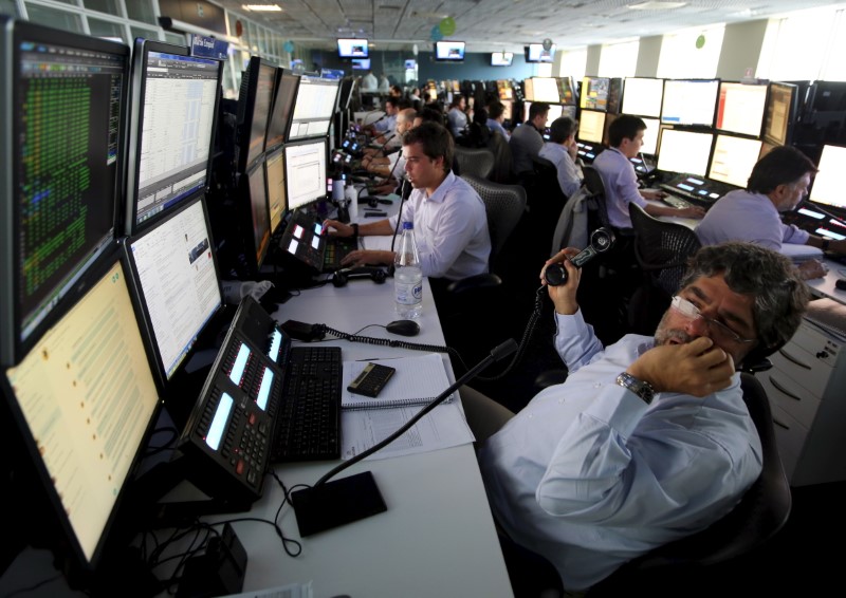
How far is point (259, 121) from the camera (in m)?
1.56
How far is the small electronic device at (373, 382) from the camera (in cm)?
128.0
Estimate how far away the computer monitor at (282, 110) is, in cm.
198.4
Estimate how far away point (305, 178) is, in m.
2.50
